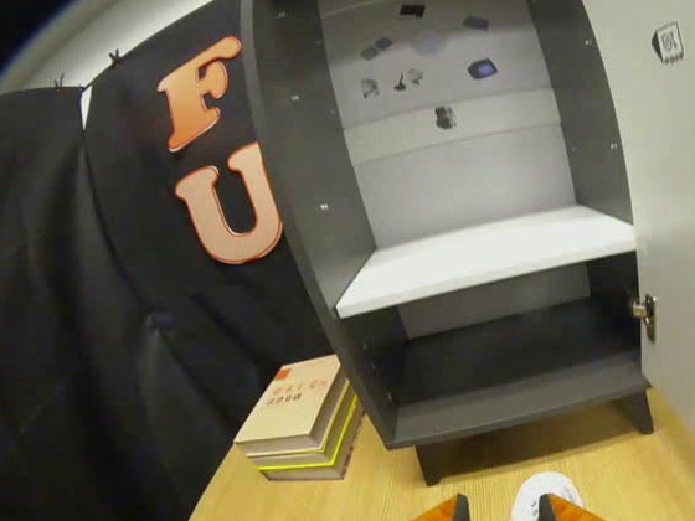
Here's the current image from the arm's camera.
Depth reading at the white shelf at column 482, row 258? 41.3 cm
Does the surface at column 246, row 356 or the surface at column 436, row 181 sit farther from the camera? the surface at column 246, row 356
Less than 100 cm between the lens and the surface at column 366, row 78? yep
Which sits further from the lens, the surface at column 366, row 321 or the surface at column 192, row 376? the surface at column 192, row 376
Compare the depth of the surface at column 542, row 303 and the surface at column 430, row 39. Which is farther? the surface at column 542, row 303
